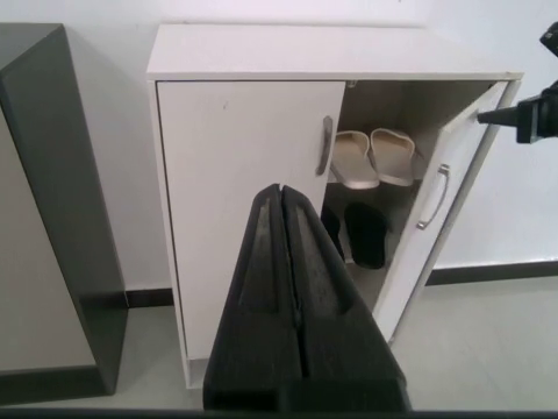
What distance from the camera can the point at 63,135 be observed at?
67.1 centimetres

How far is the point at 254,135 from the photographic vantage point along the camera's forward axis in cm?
57.4

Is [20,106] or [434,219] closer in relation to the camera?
[20,106]

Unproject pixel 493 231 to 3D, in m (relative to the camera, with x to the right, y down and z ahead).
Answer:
(0.716, 0.073, 1.323)

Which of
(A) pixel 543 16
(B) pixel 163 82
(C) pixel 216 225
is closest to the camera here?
(B) pixel 163 82

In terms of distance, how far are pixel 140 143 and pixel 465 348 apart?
113.1 centimetres

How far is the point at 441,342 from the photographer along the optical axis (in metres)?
1.217

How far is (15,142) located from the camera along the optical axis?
0.512 m

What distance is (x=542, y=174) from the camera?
118.7 centimetres

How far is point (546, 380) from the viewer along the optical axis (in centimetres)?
118.1

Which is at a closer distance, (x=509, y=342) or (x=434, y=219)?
(x=434, y=219)

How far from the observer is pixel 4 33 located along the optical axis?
23.96 inches

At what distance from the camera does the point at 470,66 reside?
62.2cm

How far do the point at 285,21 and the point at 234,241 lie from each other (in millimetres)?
452

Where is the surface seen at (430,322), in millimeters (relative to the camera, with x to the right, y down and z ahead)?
(490, 369, 1264)

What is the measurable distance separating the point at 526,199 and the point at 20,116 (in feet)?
4.464

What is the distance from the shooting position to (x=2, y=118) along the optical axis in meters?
0.489

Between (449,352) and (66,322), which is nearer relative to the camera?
(66,322)

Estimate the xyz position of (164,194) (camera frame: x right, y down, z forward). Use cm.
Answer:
(-18.3, -2.3, 59.1)

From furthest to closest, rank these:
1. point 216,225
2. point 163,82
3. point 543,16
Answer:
point 543,16 → point 216,225 → point 163,82

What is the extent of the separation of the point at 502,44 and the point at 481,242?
2.270 ft

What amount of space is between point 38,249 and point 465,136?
0.753m

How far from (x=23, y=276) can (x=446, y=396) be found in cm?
110.8
